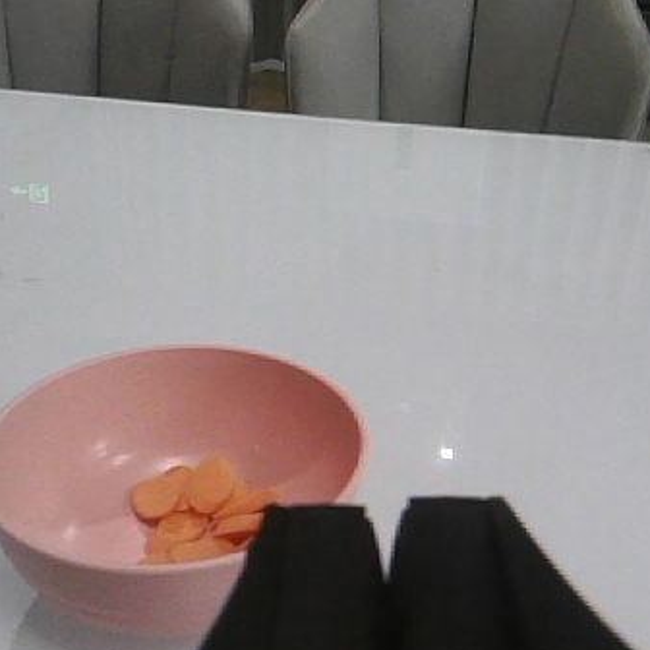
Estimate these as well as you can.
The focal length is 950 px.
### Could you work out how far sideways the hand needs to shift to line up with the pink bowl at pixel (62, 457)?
Around 12.0 cm left.

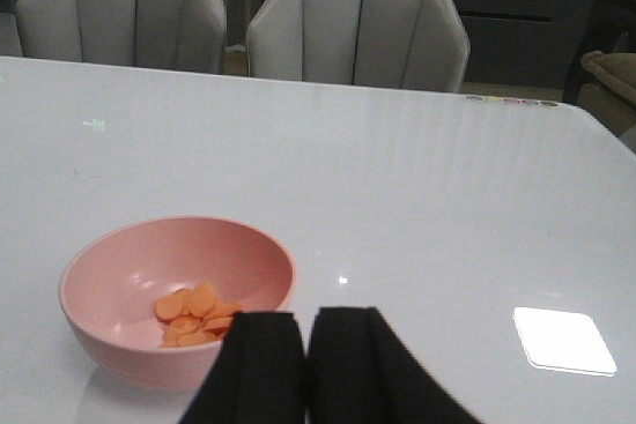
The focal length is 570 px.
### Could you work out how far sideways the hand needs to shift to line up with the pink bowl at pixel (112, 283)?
Around 12.0 cm left.

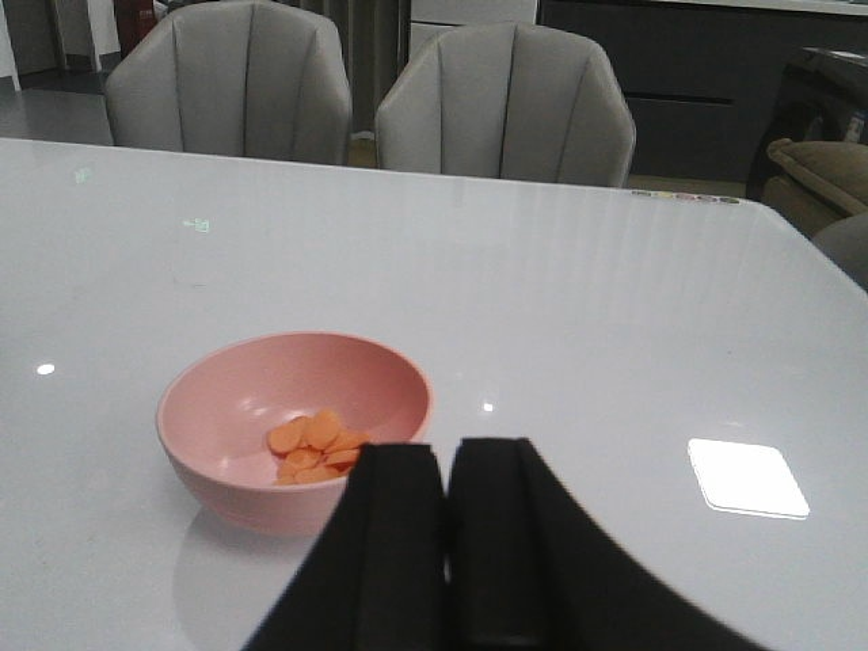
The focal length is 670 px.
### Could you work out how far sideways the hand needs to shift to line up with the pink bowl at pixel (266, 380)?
Around 10.0 cm left.

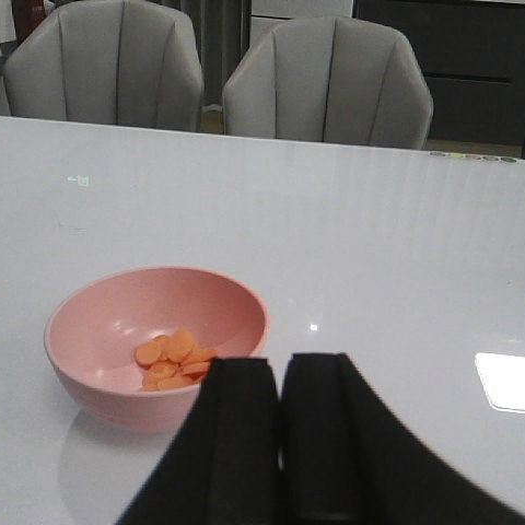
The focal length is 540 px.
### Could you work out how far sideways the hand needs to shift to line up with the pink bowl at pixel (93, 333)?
Around 12.1 cm left.

